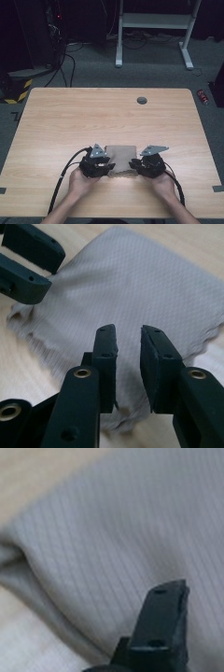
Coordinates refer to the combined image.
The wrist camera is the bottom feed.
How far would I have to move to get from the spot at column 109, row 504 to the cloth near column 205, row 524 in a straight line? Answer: 0.038 m
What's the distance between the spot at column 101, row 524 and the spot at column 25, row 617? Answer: 0.043 m
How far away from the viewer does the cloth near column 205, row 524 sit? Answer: 0.155 m
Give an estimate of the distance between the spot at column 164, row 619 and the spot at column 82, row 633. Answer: 0.056 m
